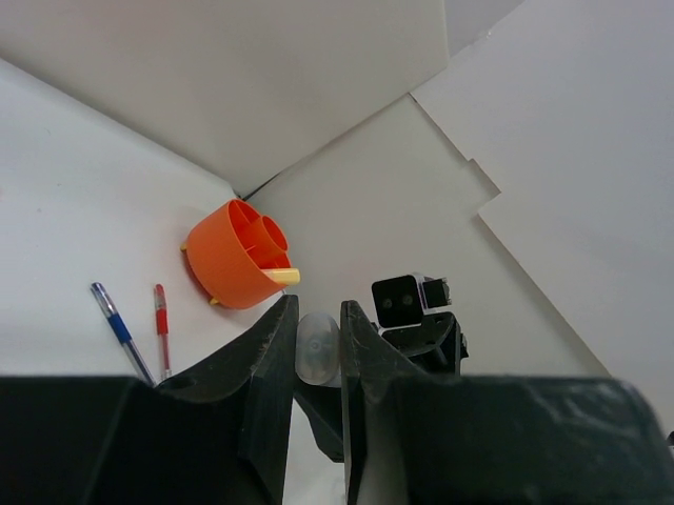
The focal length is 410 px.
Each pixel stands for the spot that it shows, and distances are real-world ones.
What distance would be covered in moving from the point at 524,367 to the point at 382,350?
79.0 centimetres

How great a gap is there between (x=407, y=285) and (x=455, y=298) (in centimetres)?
53.3

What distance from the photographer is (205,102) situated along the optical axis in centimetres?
67.9

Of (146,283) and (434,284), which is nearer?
(434,284)

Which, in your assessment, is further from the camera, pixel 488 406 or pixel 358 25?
pixel 358 25

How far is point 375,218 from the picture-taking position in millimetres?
907

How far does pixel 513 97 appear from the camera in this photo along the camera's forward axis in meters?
0.821

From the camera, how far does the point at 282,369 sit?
102mm

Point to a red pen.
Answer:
(161, 319)

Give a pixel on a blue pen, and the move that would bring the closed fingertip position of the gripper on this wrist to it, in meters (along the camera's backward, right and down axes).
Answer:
(119, 328), offset (-0.243, -0.200, 0.050)

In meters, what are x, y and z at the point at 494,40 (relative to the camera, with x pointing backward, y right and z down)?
(-0.847, 0.336, -0.455)

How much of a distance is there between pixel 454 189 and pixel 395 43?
12.06 inches

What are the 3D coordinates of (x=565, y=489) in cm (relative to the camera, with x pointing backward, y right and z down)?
(-2.9, 1.7, 1.7)

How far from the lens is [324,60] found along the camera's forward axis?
71.6 cm

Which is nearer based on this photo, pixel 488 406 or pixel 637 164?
pixel 488 406

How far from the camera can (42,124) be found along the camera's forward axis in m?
0.464

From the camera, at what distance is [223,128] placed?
0.758 m

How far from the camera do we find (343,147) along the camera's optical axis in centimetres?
94.9

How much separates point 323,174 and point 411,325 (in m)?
0.680
